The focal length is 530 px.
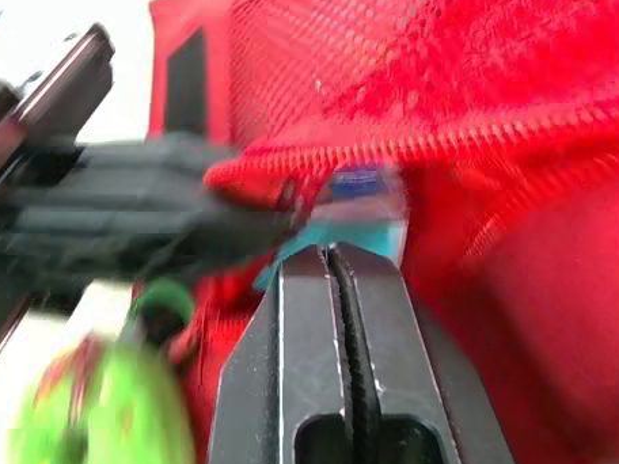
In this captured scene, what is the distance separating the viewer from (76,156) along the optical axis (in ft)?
0.41

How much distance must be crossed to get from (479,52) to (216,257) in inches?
2.43

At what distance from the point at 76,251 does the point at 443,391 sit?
0.08 meters

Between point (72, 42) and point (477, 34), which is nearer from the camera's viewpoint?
point (477, 34)

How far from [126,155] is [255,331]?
0.07 m

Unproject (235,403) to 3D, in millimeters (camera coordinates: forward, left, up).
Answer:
(60, 9, -20)

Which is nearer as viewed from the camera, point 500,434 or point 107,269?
point 500,434

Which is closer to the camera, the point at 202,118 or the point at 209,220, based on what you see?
the point at 209,220

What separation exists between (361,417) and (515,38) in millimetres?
69

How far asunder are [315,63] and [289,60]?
0.040 ft

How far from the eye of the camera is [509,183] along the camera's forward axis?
0.09m

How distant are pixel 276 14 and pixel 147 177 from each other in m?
0.10

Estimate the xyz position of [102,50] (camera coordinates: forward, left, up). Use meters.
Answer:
(0.148, 0.060, 0.052)

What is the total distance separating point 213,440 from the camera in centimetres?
5.8

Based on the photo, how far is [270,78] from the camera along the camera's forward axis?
169 mm

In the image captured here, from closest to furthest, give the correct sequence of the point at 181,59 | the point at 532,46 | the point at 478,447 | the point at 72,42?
the point at 478,447
the point at 532,46
the point at 72,42
the point at 181,59

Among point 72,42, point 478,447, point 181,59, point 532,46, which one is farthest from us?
point 181,59

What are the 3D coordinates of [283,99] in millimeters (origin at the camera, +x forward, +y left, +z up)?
(160, 8, 40)

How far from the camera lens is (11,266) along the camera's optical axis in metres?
0.12

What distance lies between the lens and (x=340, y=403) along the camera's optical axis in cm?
5.8

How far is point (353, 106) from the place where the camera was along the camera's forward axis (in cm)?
11.1

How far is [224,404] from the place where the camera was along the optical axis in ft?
0.20

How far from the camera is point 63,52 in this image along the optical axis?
5.56 inches
